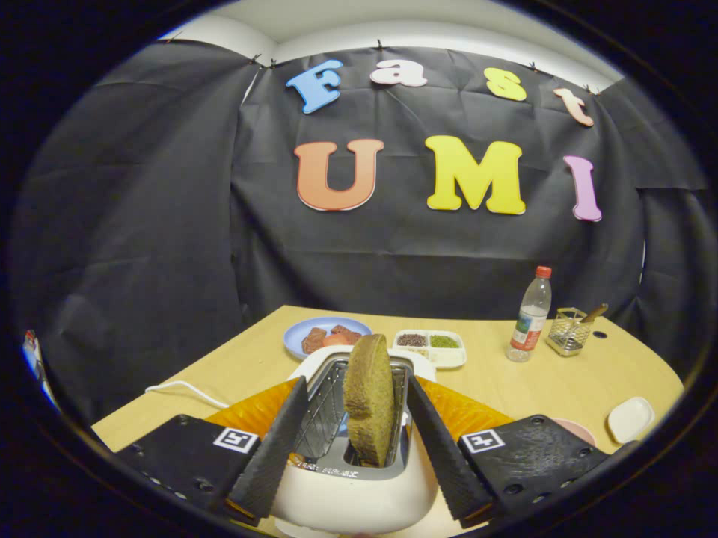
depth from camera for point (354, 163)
769 mm
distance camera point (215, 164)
651 mm
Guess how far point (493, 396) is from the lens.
307 mm
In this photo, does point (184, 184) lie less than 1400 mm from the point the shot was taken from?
yes
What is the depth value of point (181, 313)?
585 mm
